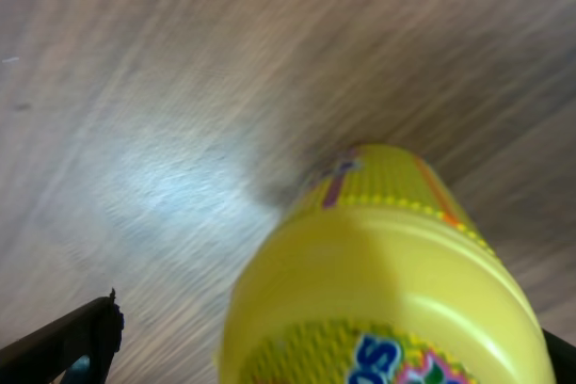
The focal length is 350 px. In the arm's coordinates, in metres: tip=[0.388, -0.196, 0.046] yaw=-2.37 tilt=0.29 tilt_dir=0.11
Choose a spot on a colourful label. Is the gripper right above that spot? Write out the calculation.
Colourful label: pixel (376, 357)
Going straight down, the gripper lands at: (320, 236)
Gap right in the picture ≈ 0.022 m
Gap up in the picture ≈ 0.024 m, ignoring height (the point only appears below the landing spot because of the viewpoint)
Picture right, in the arm's axes = (cos(yaw), sin(yaw)) = (cos(-2.37), sin(-2.37)) = (-0.717, -0.697)
Picture up, in the arm's axes = (-sin(yaw), cos(yaw)) = (0.697, -0.717)
Move = gap right × picture right + gap up × picture up = 0.022 × (-0.717, -0.697) + 0.024 × (0.697, -0.717) = (0.001, -0.033) m
Target = tip + move = (0.388, -0.196) + (0.001, -0.033) = (0.389, -0.229) m
Length of the move = √(0.001² + (-0.033)²) = 0.033 m
Lined up (within 0.02 m)? 0.033 ≥ 0.02, so no
